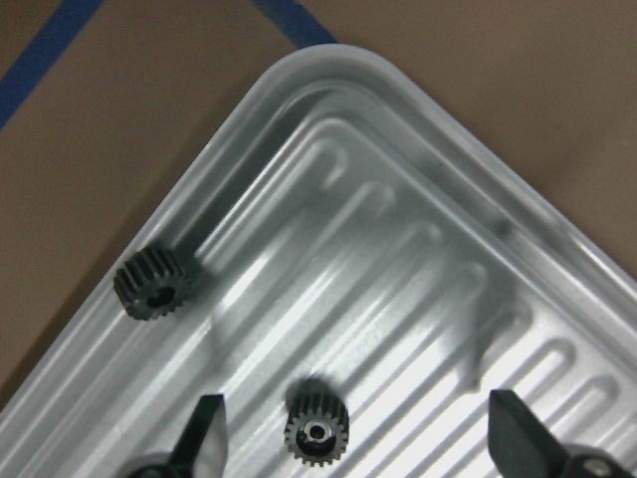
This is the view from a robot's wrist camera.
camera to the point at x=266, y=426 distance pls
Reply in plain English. 16.2 cm, roughly.
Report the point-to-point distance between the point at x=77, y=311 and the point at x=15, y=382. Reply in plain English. approx 3.8 cm
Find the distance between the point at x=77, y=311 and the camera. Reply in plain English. I'd estimate 16.0 cm.
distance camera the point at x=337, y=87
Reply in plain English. Looks like 13.9 cm.
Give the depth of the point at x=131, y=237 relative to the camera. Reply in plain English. The camera is 15.5 cm from the point at x=131, y=237.
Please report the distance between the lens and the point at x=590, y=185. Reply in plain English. It's about 14.5 cm away.
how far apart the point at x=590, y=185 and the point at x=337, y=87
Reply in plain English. Around 8.5 cm.
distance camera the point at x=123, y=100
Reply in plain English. Close to 14.7 cm.
